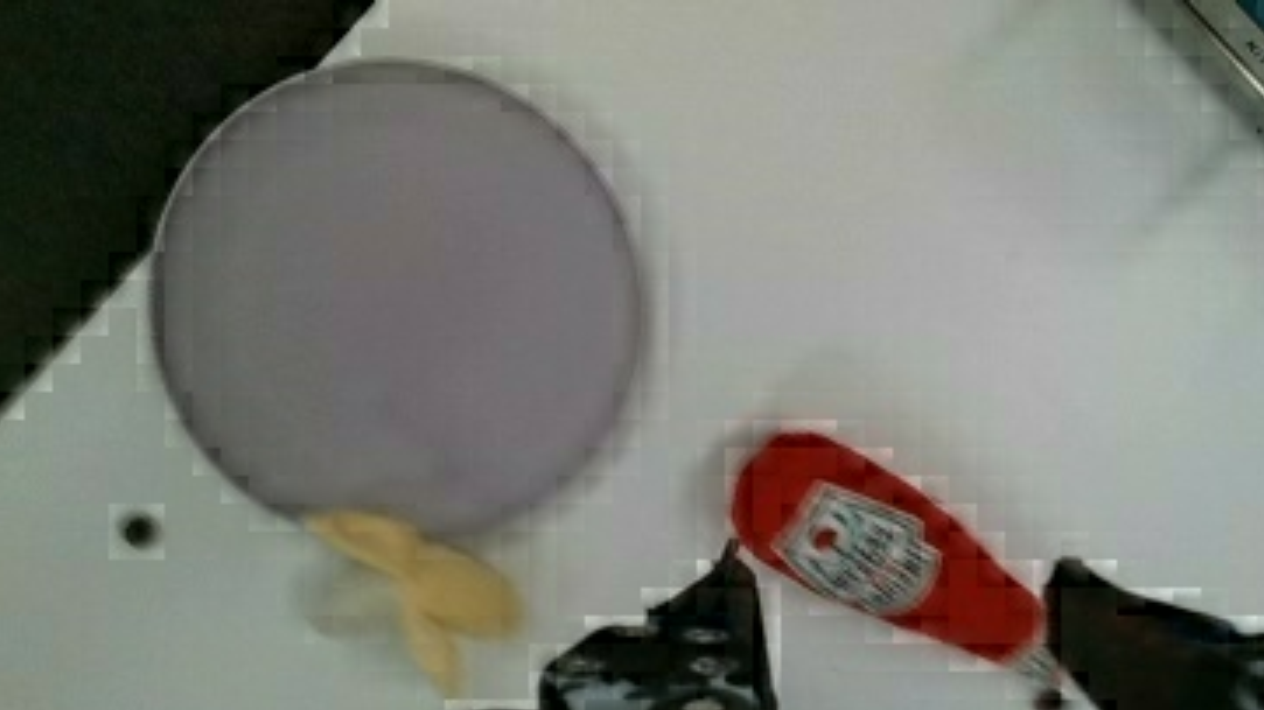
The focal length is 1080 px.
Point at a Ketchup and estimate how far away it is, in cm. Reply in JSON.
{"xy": [884, 561], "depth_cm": 55.1}
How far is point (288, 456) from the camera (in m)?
0.54
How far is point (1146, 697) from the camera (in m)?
0.15
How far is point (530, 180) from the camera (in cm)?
54.6
